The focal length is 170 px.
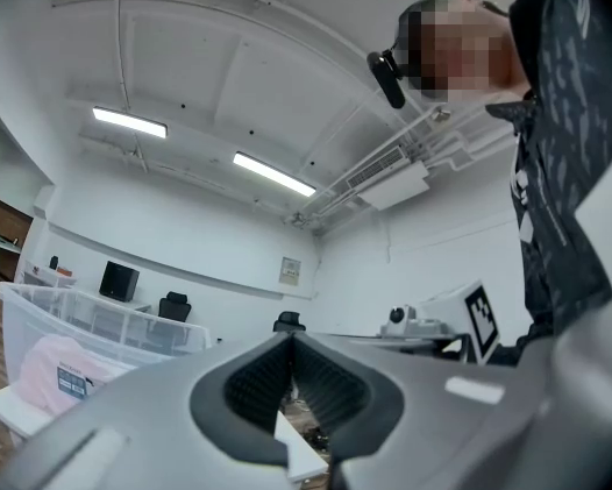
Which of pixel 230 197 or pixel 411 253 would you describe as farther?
pixel 230 197

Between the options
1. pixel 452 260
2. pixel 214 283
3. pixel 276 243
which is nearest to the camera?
pixel 452 260

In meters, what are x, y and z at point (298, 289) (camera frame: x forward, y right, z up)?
(3.637, -0.152, -0.939)

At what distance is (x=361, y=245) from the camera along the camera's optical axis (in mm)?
3154

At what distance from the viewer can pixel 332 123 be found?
2.054m

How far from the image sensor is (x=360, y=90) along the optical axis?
1540 millimetres

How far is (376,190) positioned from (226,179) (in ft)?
8.200

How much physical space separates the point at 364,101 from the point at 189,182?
124.70 inches

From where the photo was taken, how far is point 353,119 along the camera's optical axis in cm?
194.5

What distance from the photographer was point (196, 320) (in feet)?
8.222

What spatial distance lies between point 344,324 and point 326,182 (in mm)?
2473

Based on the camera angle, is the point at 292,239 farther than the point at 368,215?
Yes

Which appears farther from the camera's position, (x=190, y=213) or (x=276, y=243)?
(x=276, y=243)

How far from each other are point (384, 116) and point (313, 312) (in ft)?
11.635

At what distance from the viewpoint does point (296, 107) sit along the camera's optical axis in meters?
1.866

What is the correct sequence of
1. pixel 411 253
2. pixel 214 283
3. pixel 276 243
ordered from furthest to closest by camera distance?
pixel 276 243 → pixel 214 283 → pixel 411 253

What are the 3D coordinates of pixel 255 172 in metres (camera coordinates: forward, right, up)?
(2.886, -0.881, 1.288)

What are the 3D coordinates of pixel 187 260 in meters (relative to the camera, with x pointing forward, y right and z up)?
(2.602, -2.013, -0.264)

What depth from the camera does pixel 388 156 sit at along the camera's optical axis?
1902 mm

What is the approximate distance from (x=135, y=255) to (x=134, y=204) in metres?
0.936

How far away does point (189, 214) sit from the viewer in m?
2.754

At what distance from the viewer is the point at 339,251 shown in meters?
3.576

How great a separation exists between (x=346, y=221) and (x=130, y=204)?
4138mm
